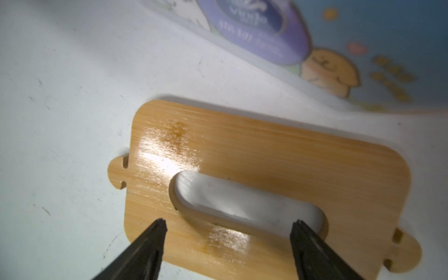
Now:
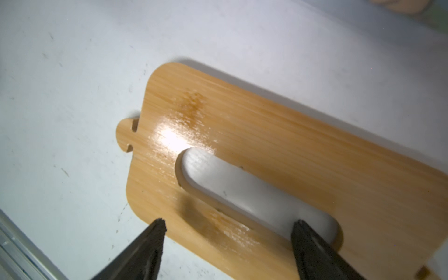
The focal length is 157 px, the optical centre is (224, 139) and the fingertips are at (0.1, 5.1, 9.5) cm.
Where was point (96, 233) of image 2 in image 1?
[78, 273]
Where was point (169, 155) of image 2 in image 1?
[162, 182]
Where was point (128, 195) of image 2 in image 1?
[126, 231]
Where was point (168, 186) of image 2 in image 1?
[165, 212]
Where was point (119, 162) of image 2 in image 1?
[106, 199]
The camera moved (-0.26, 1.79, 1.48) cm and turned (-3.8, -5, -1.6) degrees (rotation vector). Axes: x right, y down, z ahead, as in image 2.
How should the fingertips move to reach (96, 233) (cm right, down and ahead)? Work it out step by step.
Match in image 1: (78, 273)
Lens distortion: small, but non-square pixels can throw off triangulation
Depth by eye: about 14.9 cm
Right of the camera: about -12.2 cm
Down from the camera: about 8.4 cm
From the fingertips = (right, down, depth) - fingertips = (-12.2, 8.4, 14.9) - (0.1, 5.1, 9.5) = (-12.3, 3.3, 5.4) cm
Between the fingers? no
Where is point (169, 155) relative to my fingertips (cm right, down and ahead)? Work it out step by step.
Match in image 1: (162, 182)
Lens distortion: small, but non-square pixels can throw off triangulation
Depth by eye: about 10.1 cm
Right of the camera = (x - centre x) * depth / focal length = (169 - 224) * 10.1 / 157 = -3.5 cm
Down from the camera = (y - centre y) * depth / focal length = (155 - 139) * 10.1 / 157 = 1.0 cm
From the fingertips = (right, down, depth) - fingertips = (-3.5, 1.0, 10.1) - (0.1, 5.1, 9.5) = (-3.6, -4.1, 0.6) cm
Between the fingers? no
